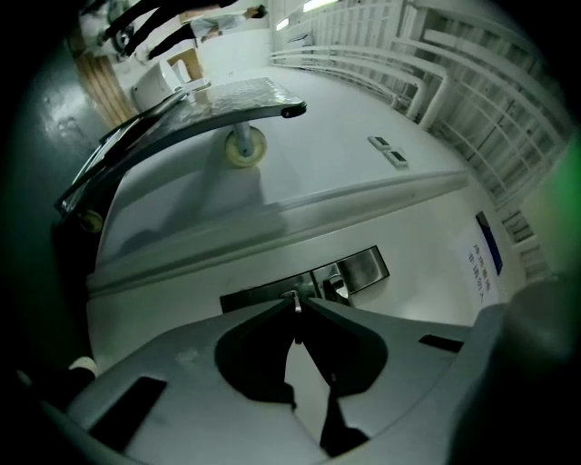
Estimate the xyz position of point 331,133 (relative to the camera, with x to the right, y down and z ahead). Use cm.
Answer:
(16.4, -40.6, 48.7)

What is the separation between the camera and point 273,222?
0.293 m

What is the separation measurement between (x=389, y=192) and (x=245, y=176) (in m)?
0.419

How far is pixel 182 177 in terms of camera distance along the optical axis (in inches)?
15.77

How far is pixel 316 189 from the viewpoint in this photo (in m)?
0.356

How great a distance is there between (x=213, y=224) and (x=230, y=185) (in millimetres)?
143

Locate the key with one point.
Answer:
(298, 307)

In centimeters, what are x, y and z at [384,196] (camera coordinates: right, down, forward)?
(24.7, -9.4, 32.2)

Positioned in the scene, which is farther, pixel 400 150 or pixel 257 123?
pixel 257 123

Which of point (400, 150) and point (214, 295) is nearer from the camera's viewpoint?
point (214, 295)

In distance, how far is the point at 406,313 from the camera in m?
0.204

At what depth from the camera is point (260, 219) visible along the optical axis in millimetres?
295

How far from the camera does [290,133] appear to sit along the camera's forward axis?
487mm

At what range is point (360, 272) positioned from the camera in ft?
0.769

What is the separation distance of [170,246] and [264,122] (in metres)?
0.639

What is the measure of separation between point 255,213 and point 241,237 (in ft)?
0.205

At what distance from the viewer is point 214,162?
1.385 feet

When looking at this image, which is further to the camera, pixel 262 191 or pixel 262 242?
pixel 262 191
